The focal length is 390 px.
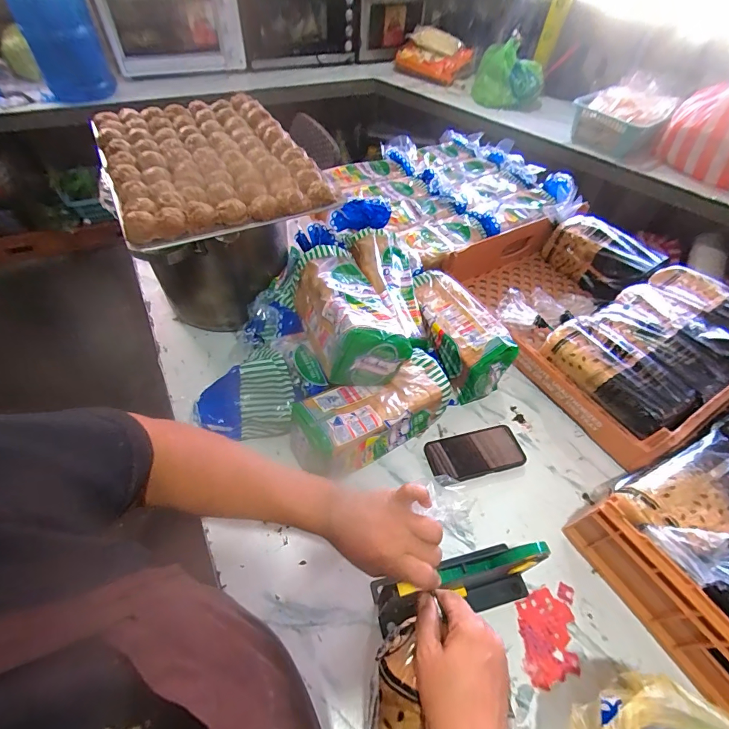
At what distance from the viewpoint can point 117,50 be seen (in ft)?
5.898

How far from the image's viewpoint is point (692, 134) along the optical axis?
150.6 centimetres

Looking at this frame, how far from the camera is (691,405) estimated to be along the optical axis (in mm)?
648

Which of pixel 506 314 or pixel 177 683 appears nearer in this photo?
pixel 177 683

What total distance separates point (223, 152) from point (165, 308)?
0.411 metres

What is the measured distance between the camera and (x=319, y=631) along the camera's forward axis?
20.25 inches

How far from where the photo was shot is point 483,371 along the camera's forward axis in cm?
70.6

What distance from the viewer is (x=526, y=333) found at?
0.890 meters

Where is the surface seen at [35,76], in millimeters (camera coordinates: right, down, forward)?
(-1554, -1361, 1837)

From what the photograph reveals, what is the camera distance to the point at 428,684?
0.970ft

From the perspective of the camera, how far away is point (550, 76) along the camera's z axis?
6.963 ft

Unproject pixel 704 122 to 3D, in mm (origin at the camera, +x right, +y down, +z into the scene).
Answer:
(1287, -915, 1472)

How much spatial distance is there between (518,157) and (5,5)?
2.325 metres

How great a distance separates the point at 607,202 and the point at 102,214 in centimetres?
255.9

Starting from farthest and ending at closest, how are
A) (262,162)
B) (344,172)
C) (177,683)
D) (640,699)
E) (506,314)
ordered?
(344,172)
(506,314)
(262,162)
(640,699)
(177,683)

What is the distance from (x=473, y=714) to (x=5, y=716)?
0.272m

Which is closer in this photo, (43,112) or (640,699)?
(640,699)

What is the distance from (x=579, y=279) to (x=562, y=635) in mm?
795

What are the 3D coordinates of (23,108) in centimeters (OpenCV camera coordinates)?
(-151.1, -113.4, 172.6)

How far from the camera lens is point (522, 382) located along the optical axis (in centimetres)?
82.0

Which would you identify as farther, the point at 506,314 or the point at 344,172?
the point at 344,172

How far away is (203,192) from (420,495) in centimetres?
53.6

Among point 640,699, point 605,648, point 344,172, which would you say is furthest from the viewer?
point 344,172
